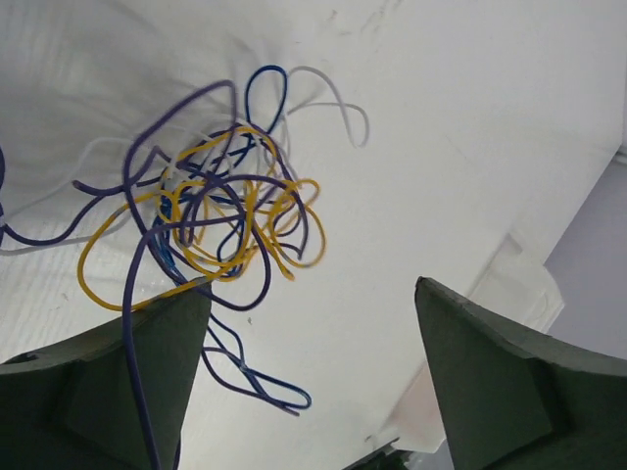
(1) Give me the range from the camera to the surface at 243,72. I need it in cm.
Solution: Roughly 16.2 centimetres from the viewpoint.
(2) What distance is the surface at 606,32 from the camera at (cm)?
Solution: That's 41.9 centimetres.
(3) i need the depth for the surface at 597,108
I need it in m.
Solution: Close to 0.539 metres.
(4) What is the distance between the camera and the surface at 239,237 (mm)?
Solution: About 203 millimetres.
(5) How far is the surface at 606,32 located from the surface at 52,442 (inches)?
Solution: roughly 22.5 inches
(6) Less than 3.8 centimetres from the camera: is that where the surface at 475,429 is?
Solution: No.
